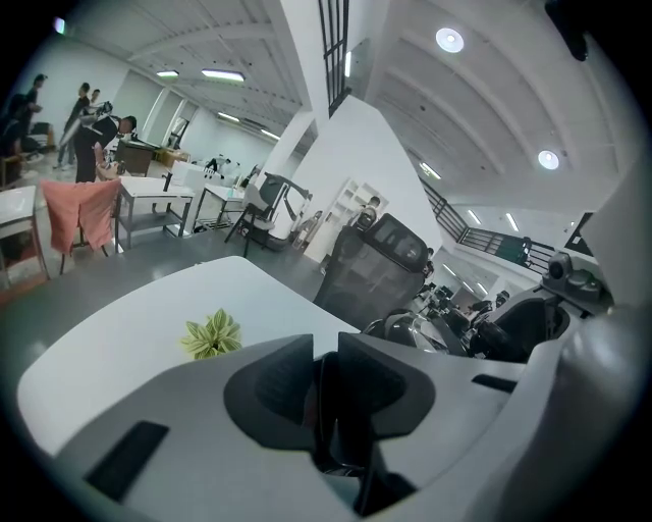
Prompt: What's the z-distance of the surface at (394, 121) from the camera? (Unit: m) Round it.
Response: 5.03 m

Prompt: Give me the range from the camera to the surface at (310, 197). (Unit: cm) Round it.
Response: 323 cm

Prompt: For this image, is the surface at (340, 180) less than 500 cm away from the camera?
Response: yes

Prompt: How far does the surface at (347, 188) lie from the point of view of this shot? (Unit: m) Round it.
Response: 3.15 m

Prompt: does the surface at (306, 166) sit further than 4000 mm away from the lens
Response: no

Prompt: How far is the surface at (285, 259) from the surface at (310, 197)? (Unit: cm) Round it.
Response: 156 cm

